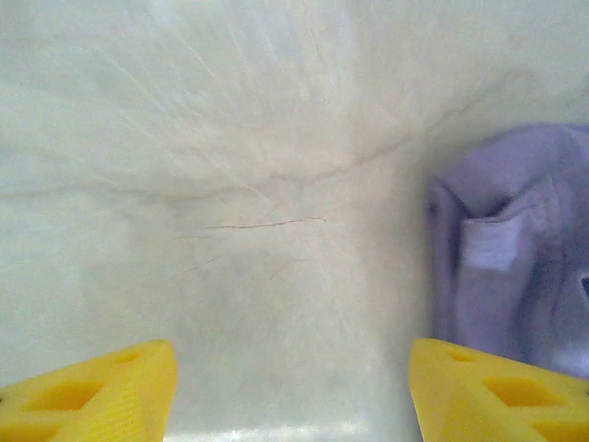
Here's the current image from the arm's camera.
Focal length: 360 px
The distance from point (363, 51) to the shirt at (525, 304) is 126 mm.
From the viewpoint of this photo, the shirt at (525, 304) is 154 mm away.
Along the camera's viewing axis, point (240, 101) is 128 mm out.
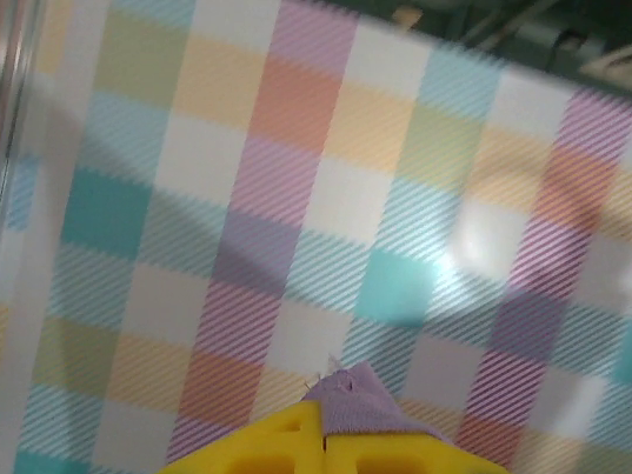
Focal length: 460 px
The distance from point (543, 272) to the checked cloth backdrop at (305, 181) is 312 mm.
From the viewpoint of this photo, the checked cloth backdrop at (305, 181) is 536 mm away.
Along the camera's viewing axis, the t-shirt at (358, 402) is 86 mm out.
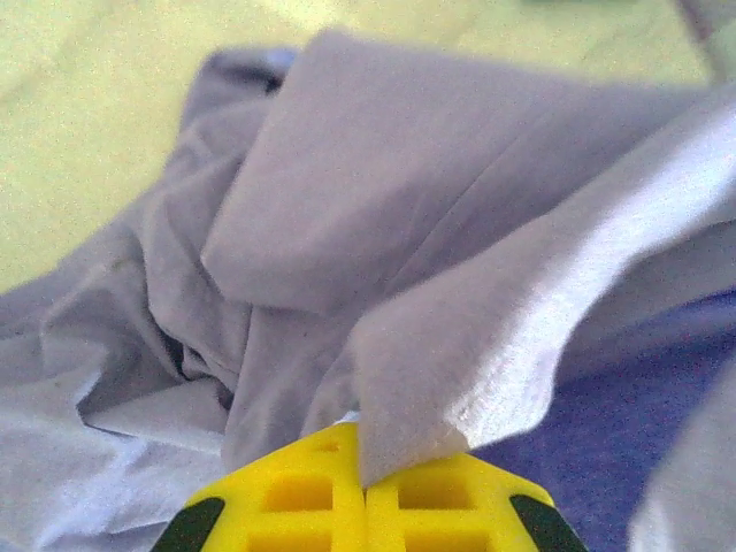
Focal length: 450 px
The distance from the t-shirt at (460, 346) to point (76, 423) is 152 mm.
From the viewpoint of this photo, the t-shirt at (460, 346) is 78 mm away.
Along the camera's viewing axis, point (152, 44) is 270 mm out.
